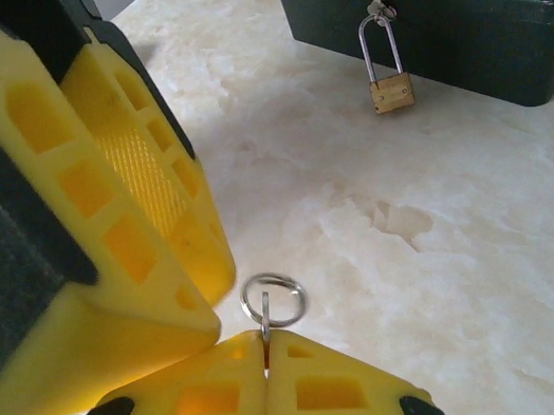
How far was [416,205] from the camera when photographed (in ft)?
0.922

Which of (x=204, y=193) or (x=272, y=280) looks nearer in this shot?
(x=204, y=193)

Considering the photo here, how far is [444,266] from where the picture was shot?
254 mm

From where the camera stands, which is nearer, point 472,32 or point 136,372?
point 136,372

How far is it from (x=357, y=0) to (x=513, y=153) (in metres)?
0.160

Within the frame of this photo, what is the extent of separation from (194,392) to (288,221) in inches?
9.31

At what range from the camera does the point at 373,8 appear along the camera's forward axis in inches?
12.00

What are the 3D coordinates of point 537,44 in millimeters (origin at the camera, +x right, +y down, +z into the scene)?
(158, -99, 250)

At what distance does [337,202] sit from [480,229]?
0.308 ft

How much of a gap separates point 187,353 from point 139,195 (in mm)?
34

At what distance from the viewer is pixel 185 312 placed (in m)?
0.069

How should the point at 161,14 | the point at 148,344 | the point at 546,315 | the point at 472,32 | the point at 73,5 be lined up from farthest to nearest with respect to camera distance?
1. the point at 161,14
2. the point at 472,32
3. the point at 546,315
4. the point at 73,5
5. the point at 148,344

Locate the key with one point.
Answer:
(264, 332)

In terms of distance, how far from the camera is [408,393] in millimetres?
67

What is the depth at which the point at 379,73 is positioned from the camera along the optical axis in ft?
1.161

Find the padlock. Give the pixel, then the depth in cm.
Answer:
[388, 91], 31.5 cm

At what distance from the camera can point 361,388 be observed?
2.74 inches

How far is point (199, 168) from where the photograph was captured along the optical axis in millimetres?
106

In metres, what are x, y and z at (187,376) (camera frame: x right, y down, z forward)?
(-0.015, 0.029, 0.072)
